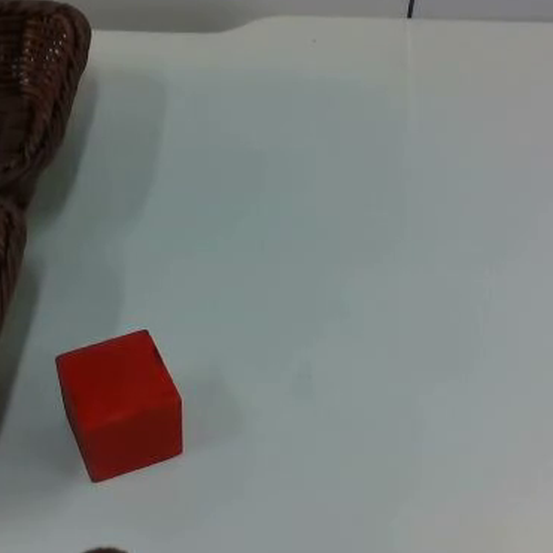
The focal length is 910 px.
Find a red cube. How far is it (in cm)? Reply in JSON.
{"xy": [121, 404], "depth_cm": 42.8}
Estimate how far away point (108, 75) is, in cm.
69.2
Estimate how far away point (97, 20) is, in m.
0.762
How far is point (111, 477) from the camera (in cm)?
45.8
